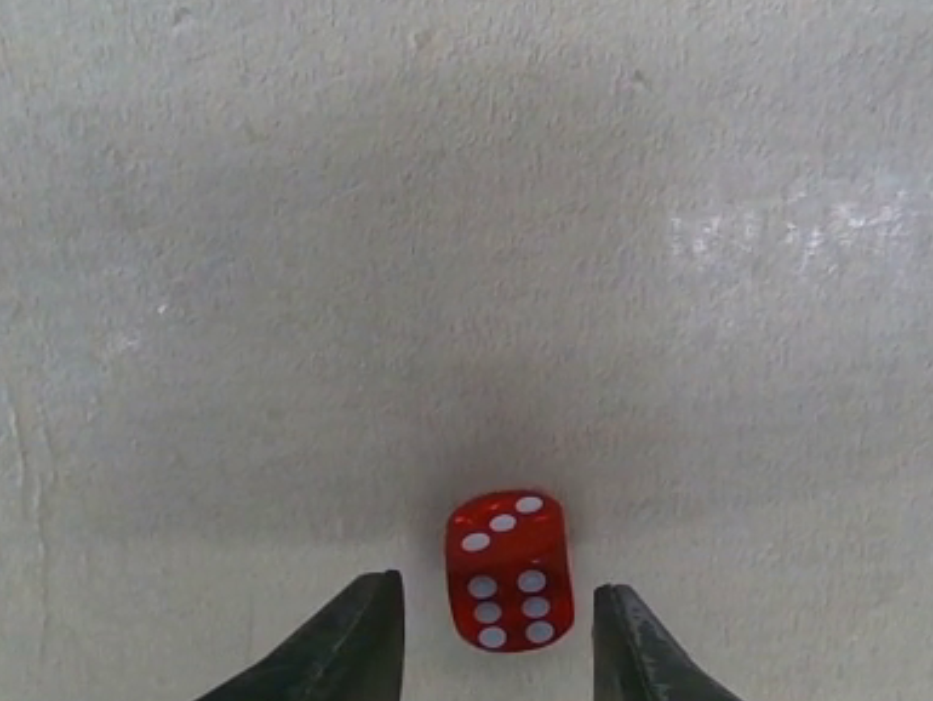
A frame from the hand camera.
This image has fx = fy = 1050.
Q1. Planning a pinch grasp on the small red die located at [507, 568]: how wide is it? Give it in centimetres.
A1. 1.8 centimetres

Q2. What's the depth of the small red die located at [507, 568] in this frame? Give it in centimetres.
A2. 15.2 centimetres

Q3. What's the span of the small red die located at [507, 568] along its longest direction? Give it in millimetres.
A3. 25 millimetres

